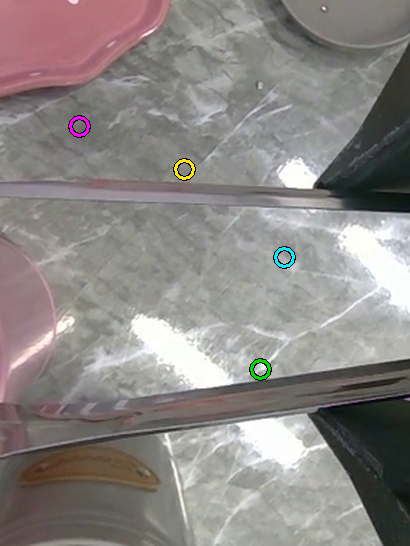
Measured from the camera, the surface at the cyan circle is 344 mm away.
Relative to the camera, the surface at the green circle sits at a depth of 342 mm.
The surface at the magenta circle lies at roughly 327 mm from the camera.
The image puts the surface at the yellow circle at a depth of 335 mm.
